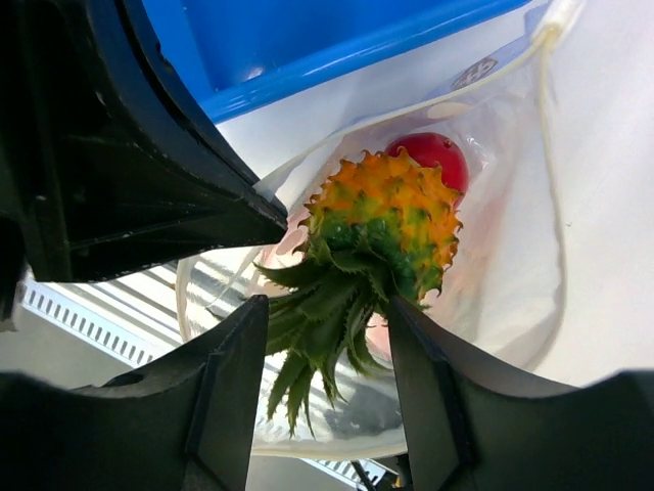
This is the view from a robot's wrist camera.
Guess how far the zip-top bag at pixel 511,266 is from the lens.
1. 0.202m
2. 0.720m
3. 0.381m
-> 3. 0.381m
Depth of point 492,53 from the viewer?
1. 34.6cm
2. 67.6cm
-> 1. 34.6cm
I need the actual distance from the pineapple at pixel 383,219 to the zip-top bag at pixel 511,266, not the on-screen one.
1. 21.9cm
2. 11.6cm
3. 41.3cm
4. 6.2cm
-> 1. 21.9cm
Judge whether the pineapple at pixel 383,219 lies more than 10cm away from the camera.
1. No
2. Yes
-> 2. Yes
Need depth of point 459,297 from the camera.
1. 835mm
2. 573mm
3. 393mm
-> 3. 393mm
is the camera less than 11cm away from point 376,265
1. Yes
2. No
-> 2. No
